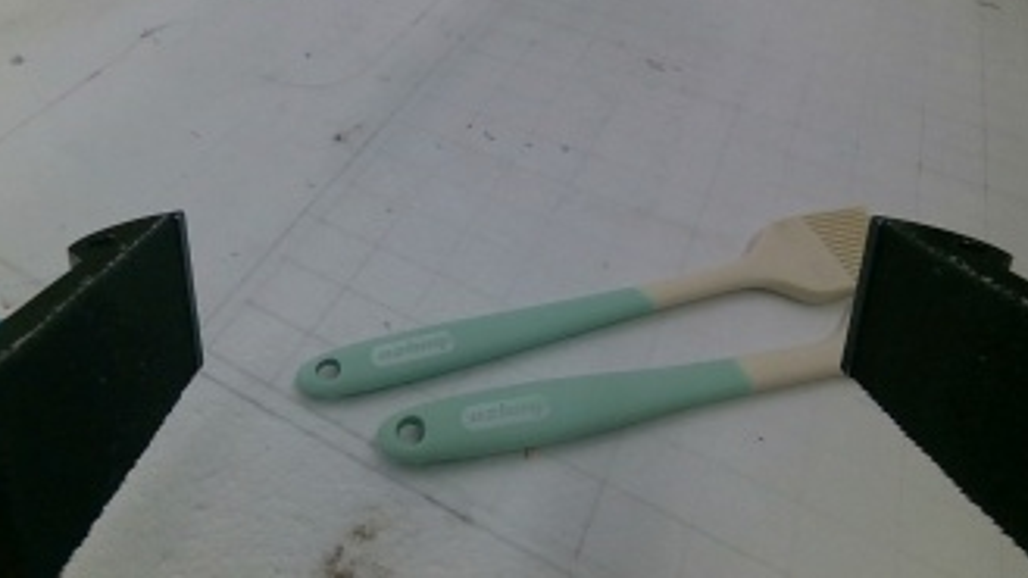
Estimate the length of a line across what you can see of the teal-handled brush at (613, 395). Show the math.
True size ≈ 1.5 cm
Opposite edges: (610, 374), (619, 426)
Apparent size = √((619 - 610)² + (426 - 374)²) = 53 px
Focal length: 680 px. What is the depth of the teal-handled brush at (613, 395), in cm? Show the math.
Distance from the camera = focal length · true size / apparent size = 680 · 1.5 / 53 = 19.2 cm
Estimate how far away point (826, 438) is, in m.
0.189
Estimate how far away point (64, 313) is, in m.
0.067
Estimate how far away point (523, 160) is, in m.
0.262
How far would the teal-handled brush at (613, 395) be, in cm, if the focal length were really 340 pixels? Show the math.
Distance from the camera = focal length · true size / apparent size = 340 · 1.5 / 53 = 9.6 cm
